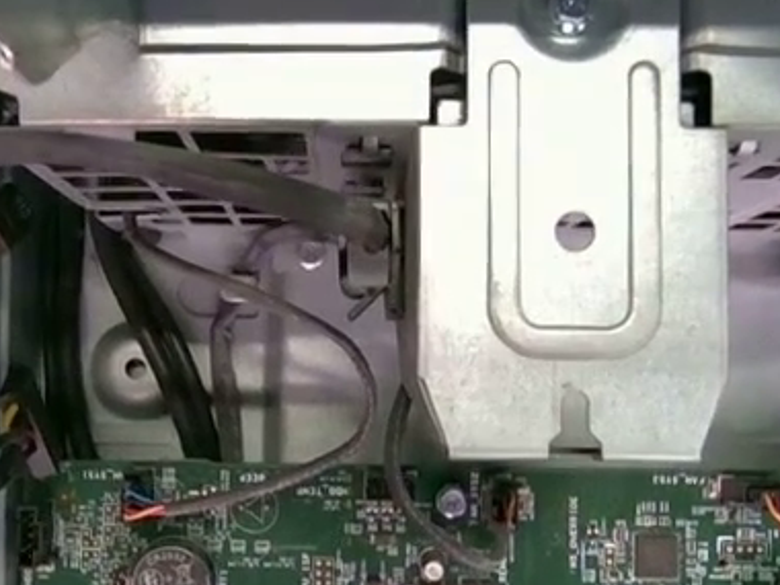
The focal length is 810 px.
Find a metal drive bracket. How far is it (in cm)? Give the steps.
Location: (567, 239)
Opposite edges: (417, 182), (723, 182)
Size in pixels = 723 - 417 = 306 px
Physical size ≈ 4.7 cm
Depth = focal length * physical size / size in pixels = 810 * 4.7 / 306 = 12.4 cm
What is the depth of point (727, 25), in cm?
12.6
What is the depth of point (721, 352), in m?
0.124
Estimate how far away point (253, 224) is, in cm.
21.4
